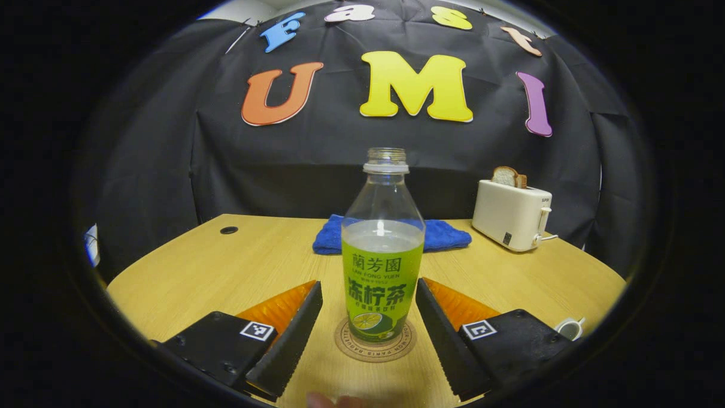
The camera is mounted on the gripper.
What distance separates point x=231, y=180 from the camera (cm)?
54.3 cm
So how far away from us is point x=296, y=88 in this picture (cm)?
47.6 cm
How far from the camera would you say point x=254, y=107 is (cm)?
48.9 cm
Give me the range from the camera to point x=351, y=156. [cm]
49.0 cm
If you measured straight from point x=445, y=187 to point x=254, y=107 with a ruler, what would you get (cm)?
67.2 cm
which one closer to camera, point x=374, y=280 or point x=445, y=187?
point x=374, y=280
